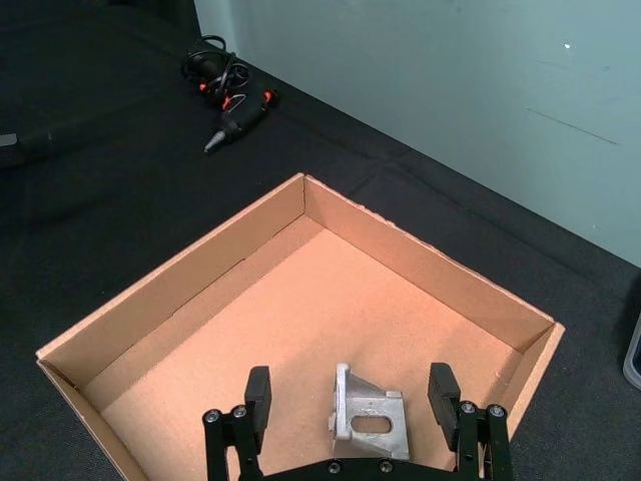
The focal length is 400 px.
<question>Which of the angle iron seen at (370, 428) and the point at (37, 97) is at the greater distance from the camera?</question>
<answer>the point at (37, 97)</answer>
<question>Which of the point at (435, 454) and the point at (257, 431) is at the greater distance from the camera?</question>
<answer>the point at (435, 454)</answer>
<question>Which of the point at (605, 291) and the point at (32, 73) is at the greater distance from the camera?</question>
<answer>the point at (32, 73)</answer>
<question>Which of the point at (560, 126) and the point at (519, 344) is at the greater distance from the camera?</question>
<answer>the point at (560, 126)</answer>
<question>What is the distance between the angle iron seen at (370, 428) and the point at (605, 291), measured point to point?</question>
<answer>0.207 metres</answer>
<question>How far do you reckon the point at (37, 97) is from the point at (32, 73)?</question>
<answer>0.062 metres</answer>
